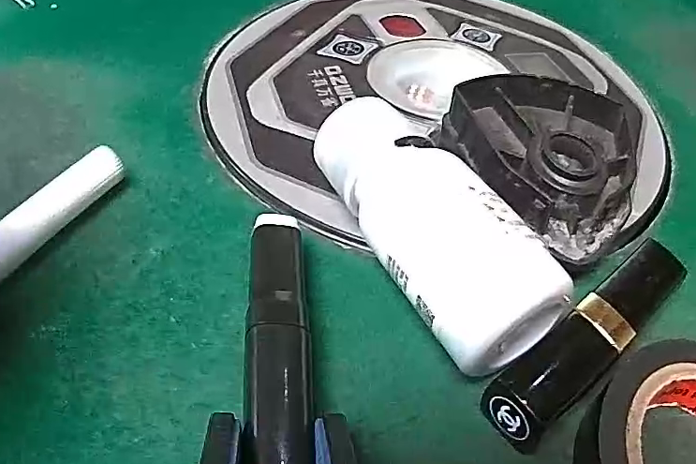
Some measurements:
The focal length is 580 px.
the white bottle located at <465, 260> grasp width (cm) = 3.3
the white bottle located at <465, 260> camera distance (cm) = 12.7
